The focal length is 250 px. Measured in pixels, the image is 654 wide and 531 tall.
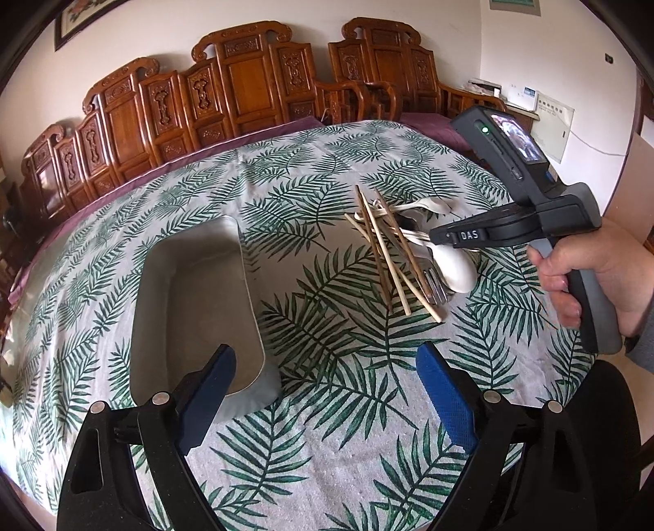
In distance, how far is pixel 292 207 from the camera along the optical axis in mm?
370

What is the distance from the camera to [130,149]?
0.903 m

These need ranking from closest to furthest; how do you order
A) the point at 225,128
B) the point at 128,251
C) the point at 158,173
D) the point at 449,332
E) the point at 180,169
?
the point at 449,332 < the point at 128,251 < the point at 180,169 < the point at 158,173 < the point at 225,128

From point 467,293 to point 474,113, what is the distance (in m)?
0.184

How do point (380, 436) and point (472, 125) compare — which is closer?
point (472, 125)

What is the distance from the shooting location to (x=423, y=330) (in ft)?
0.724

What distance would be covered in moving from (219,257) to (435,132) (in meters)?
0.992

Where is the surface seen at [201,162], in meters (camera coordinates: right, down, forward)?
(-0.342, -0.315, 0.573)

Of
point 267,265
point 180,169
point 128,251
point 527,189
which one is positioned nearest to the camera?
point 527,189

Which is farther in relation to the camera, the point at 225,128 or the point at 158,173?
the point at 225,128

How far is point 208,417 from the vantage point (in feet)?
0.261

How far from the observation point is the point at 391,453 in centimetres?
15.1

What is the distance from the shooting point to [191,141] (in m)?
1.019

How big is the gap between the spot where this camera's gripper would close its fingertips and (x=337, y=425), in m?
0.089

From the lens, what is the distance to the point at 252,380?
0.201 meters

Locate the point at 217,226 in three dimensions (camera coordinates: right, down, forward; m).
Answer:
(-0.130, -0.062, 0.276)

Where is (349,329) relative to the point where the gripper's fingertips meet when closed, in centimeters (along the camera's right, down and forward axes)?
(2.1, 1.3, 9.8)

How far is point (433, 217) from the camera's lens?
1.088ft

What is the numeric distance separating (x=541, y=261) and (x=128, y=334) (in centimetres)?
42.1

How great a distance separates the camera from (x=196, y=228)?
271mm

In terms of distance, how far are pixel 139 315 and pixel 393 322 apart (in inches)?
9.75

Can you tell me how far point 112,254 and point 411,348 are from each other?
1.691ft

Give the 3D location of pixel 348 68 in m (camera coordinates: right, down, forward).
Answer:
(0.120, -1.162, 1.027)

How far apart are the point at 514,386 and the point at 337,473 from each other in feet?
0.566

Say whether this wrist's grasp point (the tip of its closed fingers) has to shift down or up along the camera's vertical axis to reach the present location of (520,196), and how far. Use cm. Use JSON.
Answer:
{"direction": "up", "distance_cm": 8.9}

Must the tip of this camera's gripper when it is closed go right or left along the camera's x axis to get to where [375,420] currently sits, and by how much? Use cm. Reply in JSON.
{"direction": "right", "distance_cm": 3.8}

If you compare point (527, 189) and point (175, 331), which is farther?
point (175, 331)
